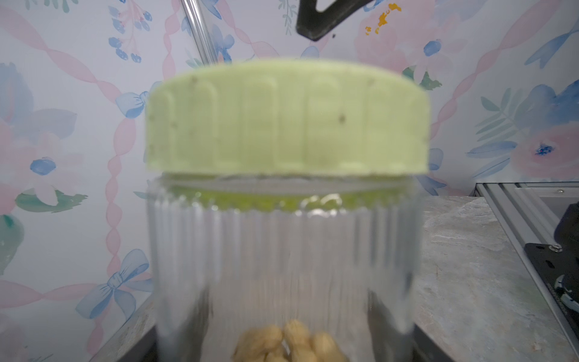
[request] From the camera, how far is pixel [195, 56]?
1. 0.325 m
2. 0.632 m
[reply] 2
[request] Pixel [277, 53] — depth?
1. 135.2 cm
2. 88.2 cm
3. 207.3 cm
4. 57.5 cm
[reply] 4
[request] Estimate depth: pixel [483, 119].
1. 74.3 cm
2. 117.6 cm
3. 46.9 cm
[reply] 3
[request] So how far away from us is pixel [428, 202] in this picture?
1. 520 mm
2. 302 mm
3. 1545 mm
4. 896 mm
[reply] 1
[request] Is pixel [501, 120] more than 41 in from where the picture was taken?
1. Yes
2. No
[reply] 2
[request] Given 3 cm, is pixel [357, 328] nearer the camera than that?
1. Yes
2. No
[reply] 2
